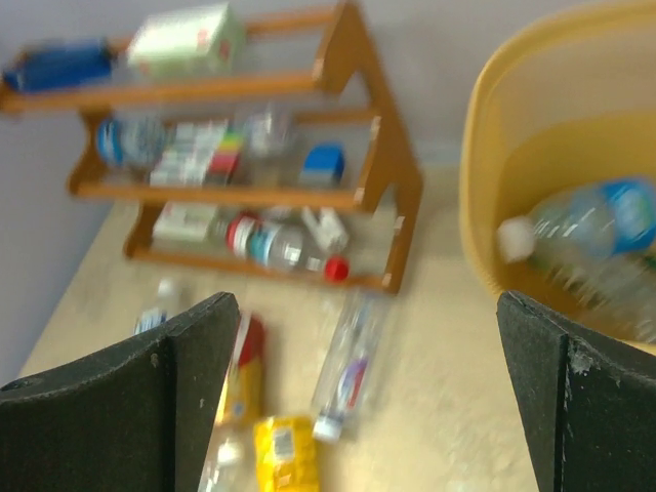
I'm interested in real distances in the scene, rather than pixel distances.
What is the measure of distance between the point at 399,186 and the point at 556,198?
217mm

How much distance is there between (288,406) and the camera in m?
0.572

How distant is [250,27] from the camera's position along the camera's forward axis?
461 millimetres

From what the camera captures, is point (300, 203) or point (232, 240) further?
point (232, 240)

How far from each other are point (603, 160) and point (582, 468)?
0.384 m

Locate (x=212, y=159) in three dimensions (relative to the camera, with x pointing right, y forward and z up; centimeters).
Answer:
(-14.8, 59.2, 11.2)

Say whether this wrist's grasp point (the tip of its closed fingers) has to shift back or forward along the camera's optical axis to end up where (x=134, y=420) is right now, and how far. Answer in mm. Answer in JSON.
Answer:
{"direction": "back", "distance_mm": 60}

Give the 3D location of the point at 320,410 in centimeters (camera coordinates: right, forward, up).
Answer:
(-0.9, 55.1, -20.5)

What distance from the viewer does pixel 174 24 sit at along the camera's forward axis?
46.4 centimetres

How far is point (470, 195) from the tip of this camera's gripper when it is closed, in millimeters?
155

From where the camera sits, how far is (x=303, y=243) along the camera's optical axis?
0.613 m

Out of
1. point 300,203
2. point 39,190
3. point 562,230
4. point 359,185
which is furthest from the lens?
point 39,190

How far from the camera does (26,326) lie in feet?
2.727

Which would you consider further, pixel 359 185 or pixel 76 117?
pixel 76 117

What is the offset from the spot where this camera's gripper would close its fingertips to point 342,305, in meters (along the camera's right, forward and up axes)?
(0.008, 0.460, -0.064)

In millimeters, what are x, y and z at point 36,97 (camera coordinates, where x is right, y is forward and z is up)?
(-353, 571, 180)

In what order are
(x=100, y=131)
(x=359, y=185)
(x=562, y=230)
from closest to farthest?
(x=562, y=230) → (x=359, y=185) → (x=100, y=131)

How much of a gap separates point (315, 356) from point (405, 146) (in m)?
0.297

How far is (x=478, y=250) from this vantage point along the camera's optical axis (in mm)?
252

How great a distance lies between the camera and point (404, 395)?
519 millimetres

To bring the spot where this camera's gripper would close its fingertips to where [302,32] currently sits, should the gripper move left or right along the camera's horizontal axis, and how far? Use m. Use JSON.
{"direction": "left", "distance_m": 0.037}

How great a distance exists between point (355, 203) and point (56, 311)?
2.150 ft

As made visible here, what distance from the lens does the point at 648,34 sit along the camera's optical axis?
0.973 ft

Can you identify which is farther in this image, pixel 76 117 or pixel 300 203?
pixel 76 117

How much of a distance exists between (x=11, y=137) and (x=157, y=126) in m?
0.335

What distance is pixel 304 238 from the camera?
2.030 feet

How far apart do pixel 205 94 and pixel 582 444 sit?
439 mm
